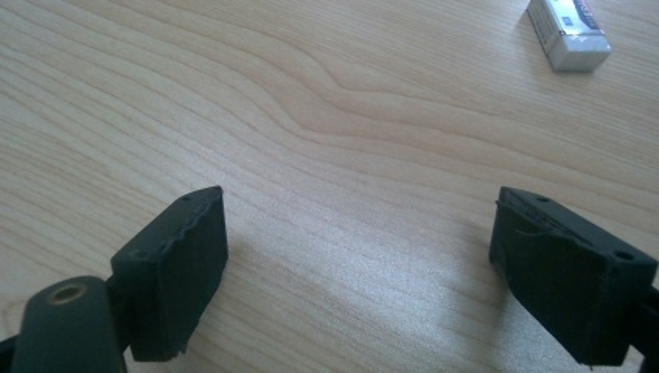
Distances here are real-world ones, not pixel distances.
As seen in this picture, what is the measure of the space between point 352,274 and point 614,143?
10.7 cm

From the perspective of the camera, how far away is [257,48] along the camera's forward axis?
145mm

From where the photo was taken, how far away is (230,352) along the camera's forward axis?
3.52 inches

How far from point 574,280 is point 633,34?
0.488 feet

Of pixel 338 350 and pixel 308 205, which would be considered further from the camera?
pixel 308 205

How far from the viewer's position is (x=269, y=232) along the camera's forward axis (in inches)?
4.14

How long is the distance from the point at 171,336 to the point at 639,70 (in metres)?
0.190

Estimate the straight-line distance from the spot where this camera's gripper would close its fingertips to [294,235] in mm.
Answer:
22

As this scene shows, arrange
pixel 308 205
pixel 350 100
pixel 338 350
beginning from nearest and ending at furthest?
pixel 338 350 < pixel 308 205 < pixel 350 100

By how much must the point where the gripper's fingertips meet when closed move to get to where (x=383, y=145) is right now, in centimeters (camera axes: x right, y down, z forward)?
(1.1, -2.3, 0.8)

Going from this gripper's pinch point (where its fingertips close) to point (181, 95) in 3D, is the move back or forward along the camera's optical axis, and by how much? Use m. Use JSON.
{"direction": "forward", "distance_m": 0.020}

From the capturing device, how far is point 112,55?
0.474 feet

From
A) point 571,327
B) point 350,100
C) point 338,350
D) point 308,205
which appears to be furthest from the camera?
point 350,100

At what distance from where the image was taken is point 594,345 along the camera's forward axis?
0.062 meters

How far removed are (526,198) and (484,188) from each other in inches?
1.24

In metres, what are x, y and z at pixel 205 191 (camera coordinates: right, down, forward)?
(-0.031, 0.001, 0.086)

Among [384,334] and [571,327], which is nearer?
[571,327]

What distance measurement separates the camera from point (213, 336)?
0.091 metres

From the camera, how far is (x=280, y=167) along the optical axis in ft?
0.382

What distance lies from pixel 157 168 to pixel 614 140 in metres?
0.163

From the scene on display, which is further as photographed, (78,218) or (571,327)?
(78,218)

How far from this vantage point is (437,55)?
0.143 metres

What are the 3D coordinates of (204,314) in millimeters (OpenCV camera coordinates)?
(-34, 36, 94)

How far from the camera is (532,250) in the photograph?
7.4 cm

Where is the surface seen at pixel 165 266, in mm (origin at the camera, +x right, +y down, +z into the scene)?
(-30, 15, 62)

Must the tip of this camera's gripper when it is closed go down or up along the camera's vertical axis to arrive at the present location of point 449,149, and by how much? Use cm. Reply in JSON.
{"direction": "up", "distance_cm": 2.1}

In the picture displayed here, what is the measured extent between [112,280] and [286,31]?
12.6 cm
